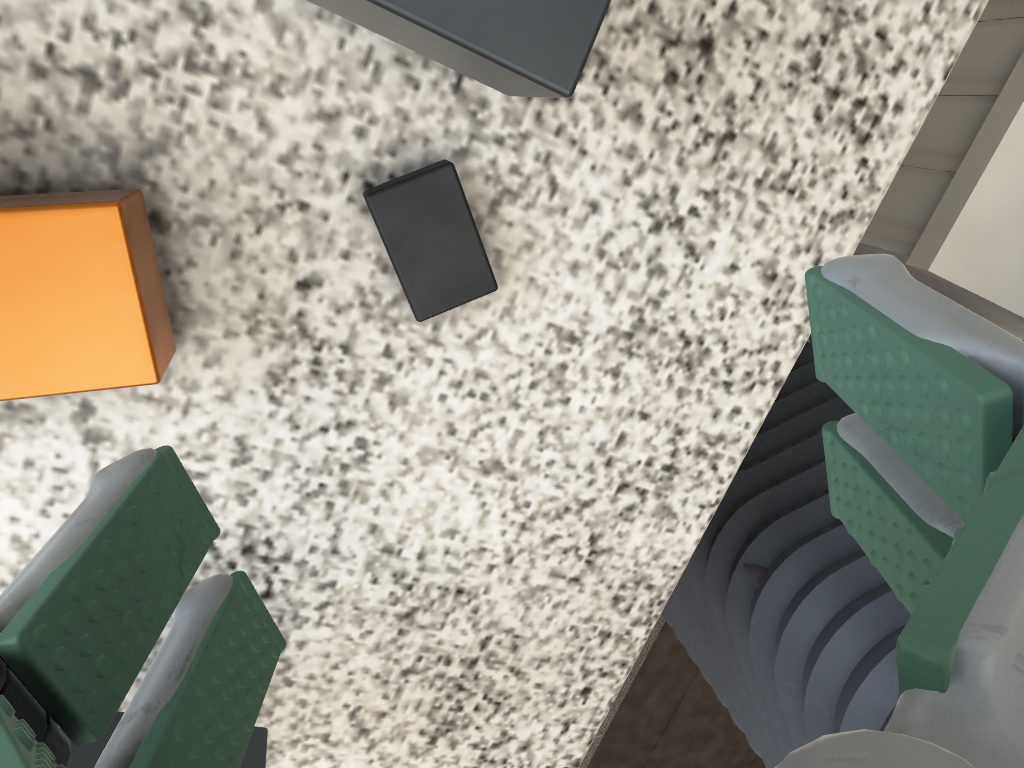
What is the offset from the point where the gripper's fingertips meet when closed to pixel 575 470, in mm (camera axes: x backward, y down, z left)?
(-259, 29, -34)

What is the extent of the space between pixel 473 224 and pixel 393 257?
0.037 metres

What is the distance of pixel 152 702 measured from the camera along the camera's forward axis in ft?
0.380

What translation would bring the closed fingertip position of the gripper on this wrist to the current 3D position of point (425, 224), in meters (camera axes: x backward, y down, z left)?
(-0.175, -0.085, 0.037)

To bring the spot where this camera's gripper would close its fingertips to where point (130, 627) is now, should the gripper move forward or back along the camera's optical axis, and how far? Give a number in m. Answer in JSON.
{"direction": "back", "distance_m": 0.027}

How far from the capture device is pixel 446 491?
1.242ft

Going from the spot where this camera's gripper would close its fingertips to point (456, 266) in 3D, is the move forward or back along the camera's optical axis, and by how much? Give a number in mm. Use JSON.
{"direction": "forward", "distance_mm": 185}

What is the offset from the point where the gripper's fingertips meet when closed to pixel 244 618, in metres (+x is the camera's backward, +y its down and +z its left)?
(-0.004, 0.027, 0.051)

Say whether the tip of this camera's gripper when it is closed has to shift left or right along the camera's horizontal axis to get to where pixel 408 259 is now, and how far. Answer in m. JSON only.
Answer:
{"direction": "left", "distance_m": 0.045}

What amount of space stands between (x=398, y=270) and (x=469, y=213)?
3.9 cm

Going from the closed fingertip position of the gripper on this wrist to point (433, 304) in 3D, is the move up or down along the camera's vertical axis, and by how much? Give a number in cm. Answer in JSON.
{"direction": "up", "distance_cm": 5.3}

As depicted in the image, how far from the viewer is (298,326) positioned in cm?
32.8

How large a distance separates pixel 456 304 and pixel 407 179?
58 mm

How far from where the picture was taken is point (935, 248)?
713mm

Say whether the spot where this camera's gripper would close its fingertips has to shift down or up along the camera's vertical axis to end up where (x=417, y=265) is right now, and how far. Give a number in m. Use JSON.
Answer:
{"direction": "up", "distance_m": 0.069}

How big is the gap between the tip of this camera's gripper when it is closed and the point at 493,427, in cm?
23.7

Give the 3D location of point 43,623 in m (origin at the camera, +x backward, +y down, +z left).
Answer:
(-0.094, 0.031, 0.060)

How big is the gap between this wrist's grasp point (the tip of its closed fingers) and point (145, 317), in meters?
0.200

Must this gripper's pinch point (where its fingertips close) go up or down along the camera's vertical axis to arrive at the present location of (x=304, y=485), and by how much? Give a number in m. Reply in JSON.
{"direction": "down", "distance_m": 0.032}

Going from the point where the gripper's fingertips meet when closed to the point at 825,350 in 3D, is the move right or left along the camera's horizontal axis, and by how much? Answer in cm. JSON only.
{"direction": "right", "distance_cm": 5.1}
